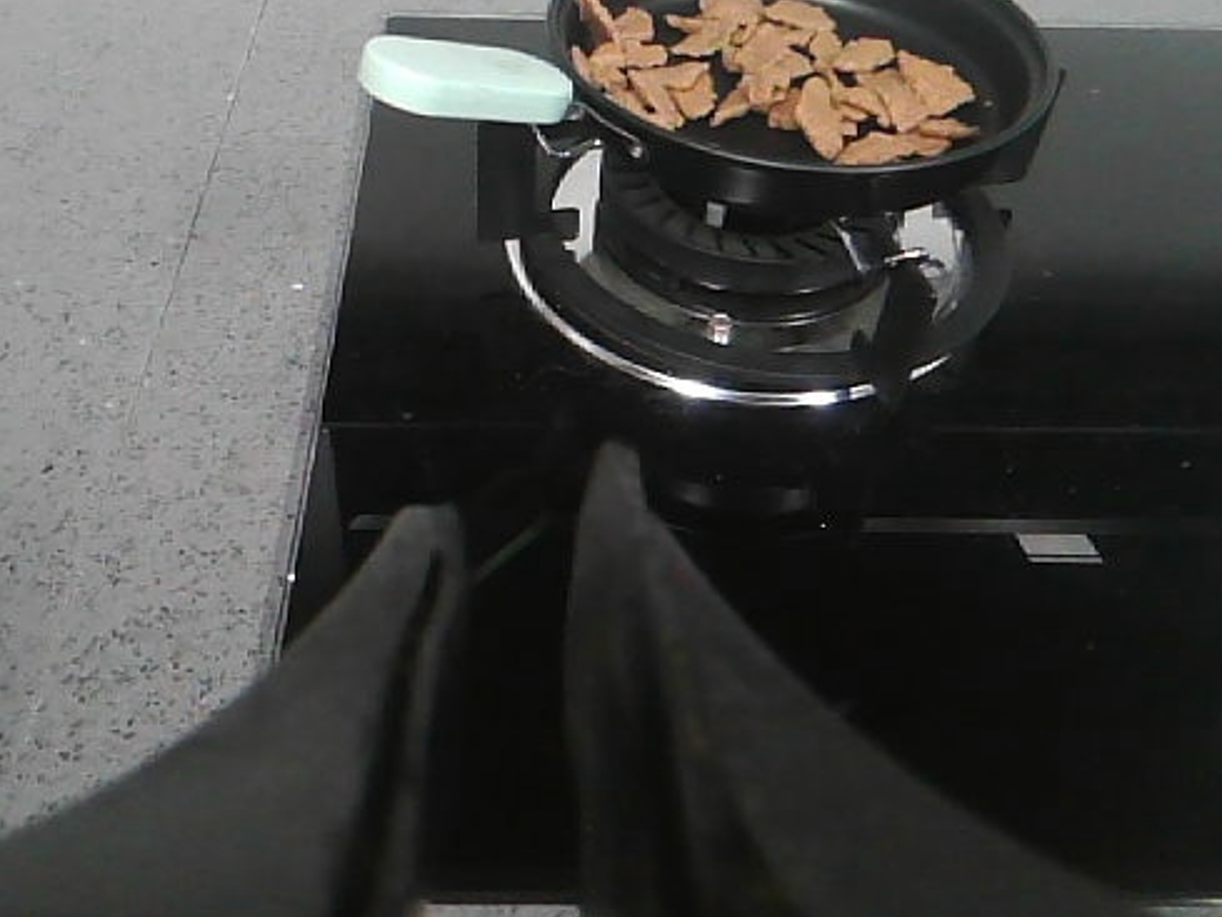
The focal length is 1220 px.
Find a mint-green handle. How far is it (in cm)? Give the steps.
Location: (421, 76)
Opposite edges: (358, 69), (572, 94)
Span in pixels = √((572 - 358)² + (94 - 69)²) = 215 px
Actual span ≈ 6.1 cm
Depth = focal length · actual span / span in pixels = 1220 · 6.1 / 215 = 34.6 cm
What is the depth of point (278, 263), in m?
0.45
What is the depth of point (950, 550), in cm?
35.6
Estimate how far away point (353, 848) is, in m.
0.07
